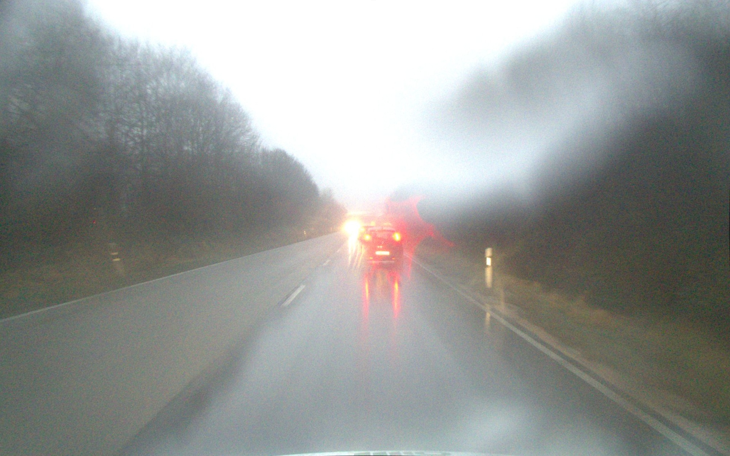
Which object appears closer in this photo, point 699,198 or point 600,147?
point 699,198

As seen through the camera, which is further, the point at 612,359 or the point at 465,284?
the point at 465,284

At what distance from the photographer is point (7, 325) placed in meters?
8.82

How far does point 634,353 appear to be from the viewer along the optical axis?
23.5 ft

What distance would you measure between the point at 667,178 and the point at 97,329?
12.9 m

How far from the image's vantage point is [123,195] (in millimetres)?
24168

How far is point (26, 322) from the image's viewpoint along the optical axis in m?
9.38

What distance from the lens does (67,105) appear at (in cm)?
2004

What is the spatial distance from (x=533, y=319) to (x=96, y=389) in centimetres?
715

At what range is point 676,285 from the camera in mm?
14738

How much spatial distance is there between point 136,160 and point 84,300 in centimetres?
1766

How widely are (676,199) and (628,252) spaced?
353 centimetres

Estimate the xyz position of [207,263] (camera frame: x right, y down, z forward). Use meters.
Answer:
(-5.89, 1.34, 22.07)

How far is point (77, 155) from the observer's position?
2128 centimetres

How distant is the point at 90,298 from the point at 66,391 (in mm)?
6801

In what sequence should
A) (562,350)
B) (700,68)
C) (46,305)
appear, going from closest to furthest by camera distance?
(562,350) < (46,305) < (700,68)

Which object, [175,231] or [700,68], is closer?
[700,68]

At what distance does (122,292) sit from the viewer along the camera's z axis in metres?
13.6

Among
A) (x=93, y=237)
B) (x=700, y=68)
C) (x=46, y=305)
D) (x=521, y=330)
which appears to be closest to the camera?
(x=521, y=330)

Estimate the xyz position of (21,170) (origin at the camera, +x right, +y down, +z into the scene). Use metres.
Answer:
(-10.44, -1.54, 18.36)

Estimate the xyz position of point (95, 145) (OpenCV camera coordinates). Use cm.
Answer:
(-1021, -279, 2276)

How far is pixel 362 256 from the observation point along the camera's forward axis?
22839 mm

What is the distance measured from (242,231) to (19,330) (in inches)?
1604
